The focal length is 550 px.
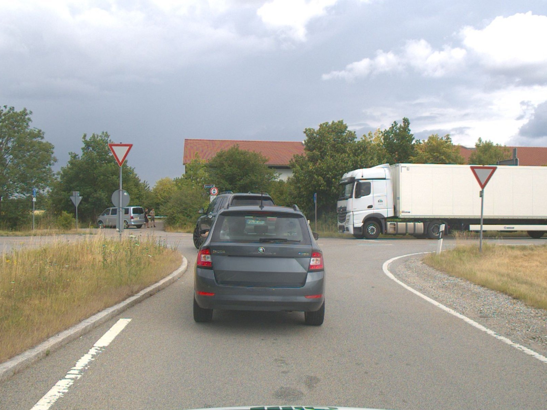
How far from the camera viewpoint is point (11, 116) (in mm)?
38549

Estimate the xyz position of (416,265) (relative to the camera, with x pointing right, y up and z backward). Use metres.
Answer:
(3.76, -1.53, -14.57)

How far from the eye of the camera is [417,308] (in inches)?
335

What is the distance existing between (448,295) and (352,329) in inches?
154

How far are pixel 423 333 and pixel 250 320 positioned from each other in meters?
2.27

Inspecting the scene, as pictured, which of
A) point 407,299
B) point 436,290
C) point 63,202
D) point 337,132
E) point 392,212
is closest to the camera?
point 407,299

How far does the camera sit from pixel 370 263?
15.0 m

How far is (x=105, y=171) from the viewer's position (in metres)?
53.7

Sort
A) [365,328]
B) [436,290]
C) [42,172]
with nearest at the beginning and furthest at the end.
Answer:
1. [365,328]
2. [436,290]
3. [42,172]

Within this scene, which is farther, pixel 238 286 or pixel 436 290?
pixel 436 290

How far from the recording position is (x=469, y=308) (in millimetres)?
8986

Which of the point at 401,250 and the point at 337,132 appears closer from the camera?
the point at 401,250

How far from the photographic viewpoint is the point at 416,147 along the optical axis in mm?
44568

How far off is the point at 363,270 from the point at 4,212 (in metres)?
33.8

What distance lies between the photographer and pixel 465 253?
17.3 metres

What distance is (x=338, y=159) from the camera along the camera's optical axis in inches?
1611

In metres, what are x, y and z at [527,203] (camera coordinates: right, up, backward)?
(14.43, 0.09, -31.58)

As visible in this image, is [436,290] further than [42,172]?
No

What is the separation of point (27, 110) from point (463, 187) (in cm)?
3047

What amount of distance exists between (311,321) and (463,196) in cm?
2679

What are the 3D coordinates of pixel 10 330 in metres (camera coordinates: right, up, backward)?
(-2.70, -1.23, -5.64)

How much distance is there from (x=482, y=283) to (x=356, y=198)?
19.1 m

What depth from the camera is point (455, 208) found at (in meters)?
30.9
